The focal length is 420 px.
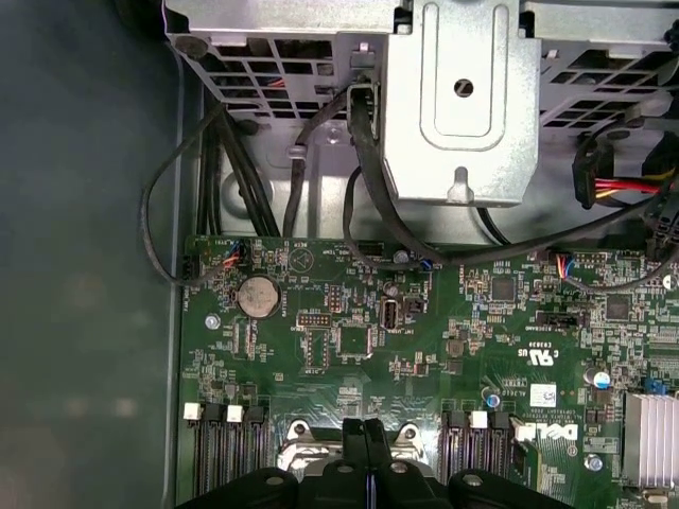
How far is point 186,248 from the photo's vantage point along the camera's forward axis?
213 mm

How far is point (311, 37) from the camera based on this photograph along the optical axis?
13.7 cm

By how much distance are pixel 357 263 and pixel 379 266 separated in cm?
1.1

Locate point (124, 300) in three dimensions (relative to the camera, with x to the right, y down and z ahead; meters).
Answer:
(-0.086, 0.016, 0.166)

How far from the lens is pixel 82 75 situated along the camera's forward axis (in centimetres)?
13.5

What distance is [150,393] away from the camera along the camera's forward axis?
19.0cm

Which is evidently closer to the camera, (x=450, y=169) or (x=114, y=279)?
(x=450, y=169)

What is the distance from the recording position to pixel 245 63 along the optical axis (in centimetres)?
15.8

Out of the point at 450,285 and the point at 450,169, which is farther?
the point at 450,285

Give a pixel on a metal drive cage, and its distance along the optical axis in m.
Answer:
(467, 95), 0.131 m

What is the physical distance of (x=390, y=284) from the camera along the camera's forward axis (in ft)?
0.68

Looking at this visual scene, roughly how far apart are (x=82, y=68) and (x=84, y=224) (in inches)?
2.00

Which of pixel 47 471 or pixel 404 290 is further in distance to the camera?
pixel 404 290

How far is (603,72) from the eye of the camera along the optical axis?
15.4cm

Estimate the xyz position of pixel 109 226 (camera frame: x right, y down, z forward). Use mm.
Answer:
(-85, -12, 154)

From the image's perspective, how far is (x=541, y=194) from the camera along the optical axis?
0.737 ft

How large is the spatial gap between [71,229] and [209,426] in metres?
0.12

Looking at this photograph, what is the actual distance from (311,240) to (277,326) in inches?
1.85
